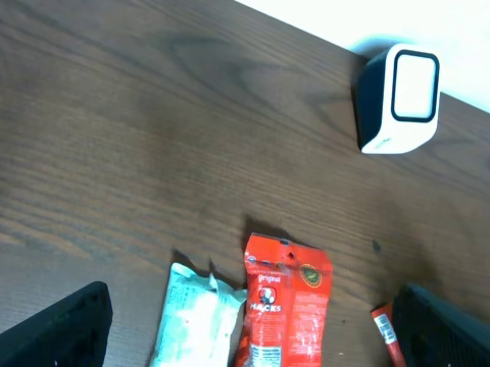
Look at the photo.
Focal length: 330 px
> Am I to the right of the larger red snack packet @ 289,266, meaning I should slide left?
no
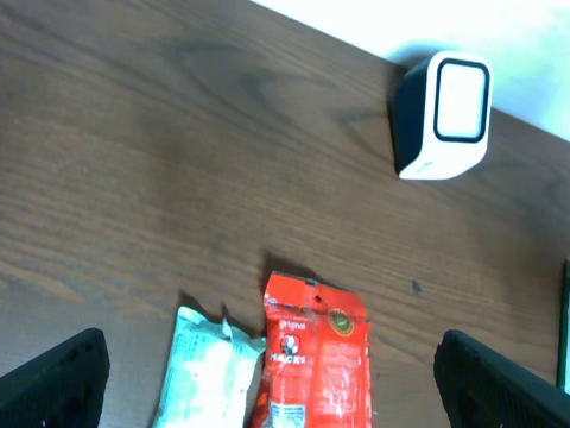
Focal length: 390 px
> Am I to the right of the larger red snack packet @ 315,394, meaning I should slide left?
no
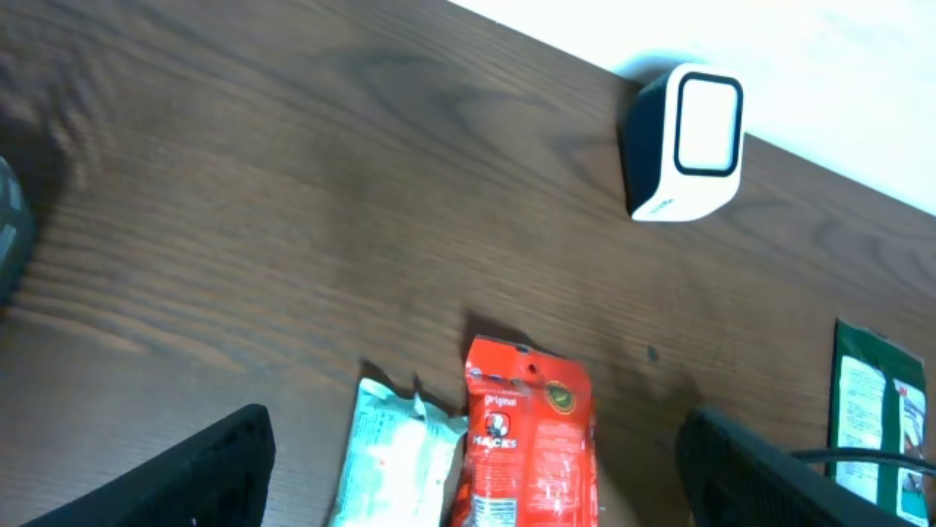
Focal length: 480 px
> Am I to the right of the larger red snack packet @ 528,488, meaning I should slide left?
no
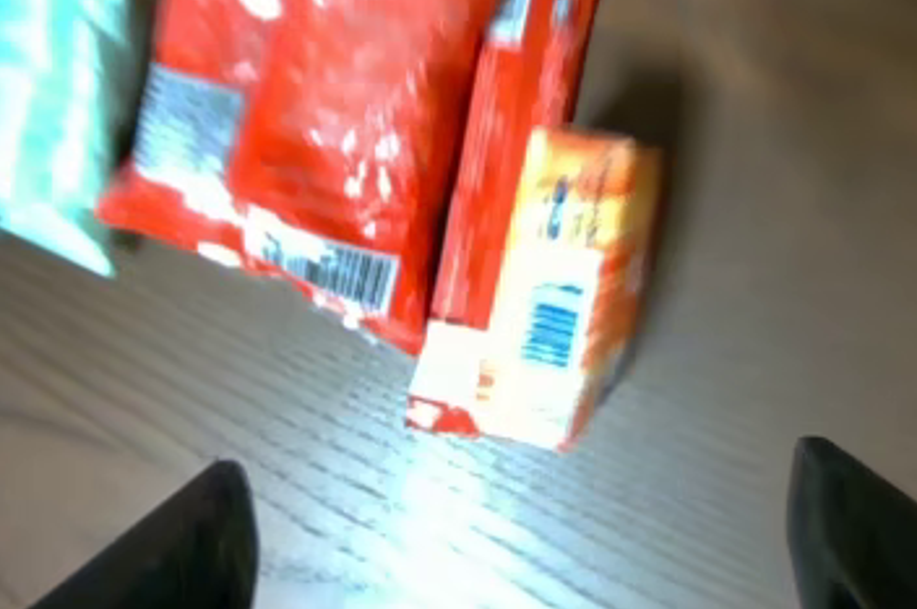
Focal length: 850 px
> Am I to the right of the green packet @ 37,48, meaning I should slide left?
yes
